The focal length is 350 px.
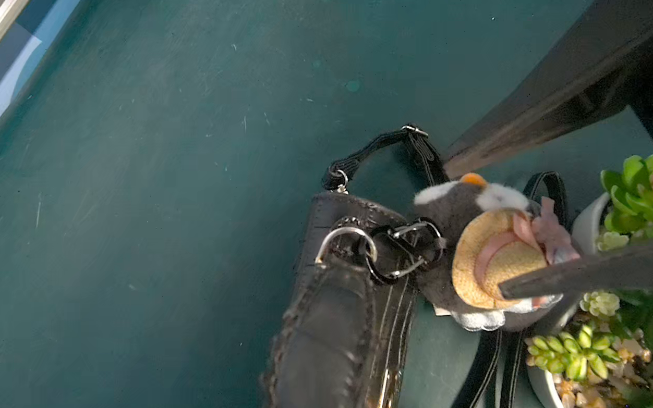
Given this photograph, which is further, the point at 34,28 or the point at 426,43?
the point at 34,28

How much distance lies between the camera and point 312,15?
35.0 cm

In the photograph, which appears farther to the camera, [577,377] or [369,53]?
[369,53]

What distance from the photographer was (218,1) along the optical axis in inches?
14.66

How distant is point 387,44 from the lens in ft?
1.080

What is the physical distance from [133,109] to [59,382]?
23.7 cm

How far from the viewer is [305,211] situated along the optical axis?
0.966 feet

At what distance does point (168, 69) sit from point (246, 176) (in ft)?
0.501

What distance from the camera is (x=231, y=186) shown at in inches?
12.18

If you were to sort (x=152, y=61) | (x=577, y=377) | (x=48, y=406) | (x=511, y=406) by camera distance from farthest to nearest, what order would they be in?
(x=152, y=61), (x=48, y=406), (x=511, y=406), (x=577, y=377)

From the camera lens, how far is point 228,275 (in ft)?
0.946

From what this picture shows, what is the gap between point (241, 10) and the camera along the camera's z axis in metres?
0.365

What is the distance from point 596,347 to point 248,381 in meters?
0.219

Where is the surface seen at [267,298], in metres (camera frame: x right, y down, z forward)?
(-0.047, 0.070, 0.280)

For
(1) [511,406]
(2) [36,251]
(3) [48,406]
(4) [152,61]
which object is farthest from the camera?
(4) [152,61]

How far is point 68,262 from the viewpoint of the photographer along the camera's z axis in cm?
30.9

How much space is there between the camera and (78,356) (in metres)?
0.286

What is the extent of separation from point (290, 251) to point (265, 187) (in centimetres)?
5.8

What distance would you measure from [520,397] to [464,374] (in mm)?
35

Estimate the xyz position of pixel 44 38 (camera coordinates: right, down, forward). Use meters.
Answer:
(-0.328, -0.180, 0.380)

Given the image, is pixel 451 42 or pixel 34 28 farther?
pixel 34 28

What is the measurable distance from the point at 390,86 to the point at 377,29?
62 mm

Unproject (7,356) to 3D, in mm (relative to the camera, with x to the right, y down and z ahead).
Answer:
(-275, 122, 293)
